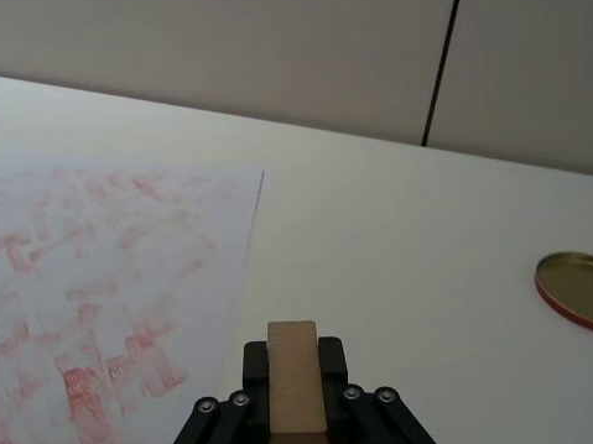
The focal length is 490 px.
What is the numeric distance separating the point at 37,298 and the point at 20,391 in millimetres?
60

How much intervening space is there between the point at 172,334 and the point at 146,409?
0.044m

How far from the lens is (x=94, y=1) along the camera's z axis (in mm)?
455

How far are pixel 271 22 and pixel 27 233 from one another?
0.271 meters

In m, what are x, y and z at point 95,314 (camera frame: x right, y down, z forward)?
(-0.105, 0.048, 0.249)

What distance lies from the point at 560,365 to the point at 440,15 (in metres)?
0.292

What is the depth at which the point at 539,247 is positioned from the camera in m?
0.327

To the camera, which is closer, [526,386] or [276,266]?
[526,386]

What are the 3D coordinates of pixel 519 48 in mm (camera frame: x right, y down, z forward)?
(184, -143, 407)

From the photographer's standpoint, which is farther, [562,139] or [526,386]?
[562,139]

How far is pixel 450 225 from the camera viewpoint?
1.122ft

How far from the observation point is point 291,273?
288 millimetres

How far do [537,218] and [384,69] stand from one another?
0.601 feet

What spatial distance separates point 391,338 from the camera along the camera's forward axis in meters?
0.252

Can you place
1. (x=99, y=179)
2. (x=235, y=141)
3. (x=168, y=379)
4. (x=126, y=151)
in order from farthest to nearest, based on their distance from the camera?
(x=235, y=141), (x=126, y=151), (x=99, y=179), (x=168, y=379)

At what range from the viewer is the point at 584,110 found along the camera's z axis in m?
0.420

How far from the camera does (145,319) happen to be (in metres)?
0.250

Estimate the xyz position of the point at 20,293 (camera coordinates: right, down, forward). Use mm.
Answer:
(-150, 39, 258)

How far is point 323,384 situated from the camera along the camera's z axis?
0.150 m

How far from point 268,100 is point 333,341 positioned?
352 mm

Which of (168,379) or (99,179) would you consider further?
(99,179)

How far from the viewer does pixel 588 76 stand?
40.6 centimetres

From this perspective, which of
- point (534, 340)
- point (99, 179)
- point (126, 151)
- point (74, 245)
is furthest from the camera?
point (126, 151)
